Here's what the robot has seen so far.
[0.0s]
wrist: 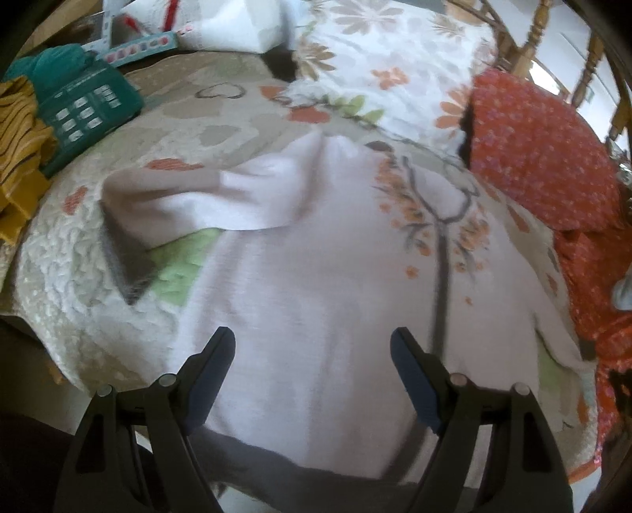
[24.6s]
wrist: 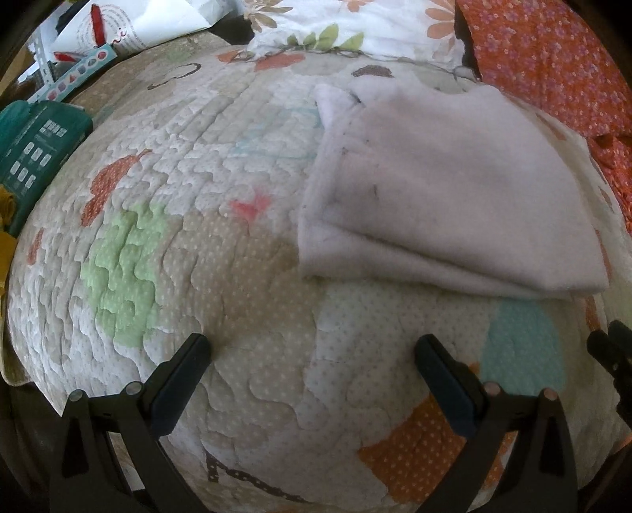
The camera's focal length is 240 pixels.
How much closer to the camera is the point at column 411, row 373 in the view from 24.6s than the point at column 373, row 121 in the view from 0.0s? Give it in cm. 34 cm
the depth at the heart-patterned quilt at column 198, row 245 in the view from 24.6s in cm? 13 cm
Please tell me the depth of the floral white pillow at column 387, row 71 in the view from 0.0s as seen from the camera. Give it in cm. 37 cm
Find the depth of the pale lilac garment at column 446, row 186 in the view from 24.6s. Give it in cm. 10 cm
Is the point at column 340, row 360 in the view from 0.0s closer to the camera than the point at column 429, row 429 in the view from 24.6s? No
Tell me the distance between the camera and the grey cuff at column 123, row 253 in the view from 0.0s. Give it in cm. 13 cm
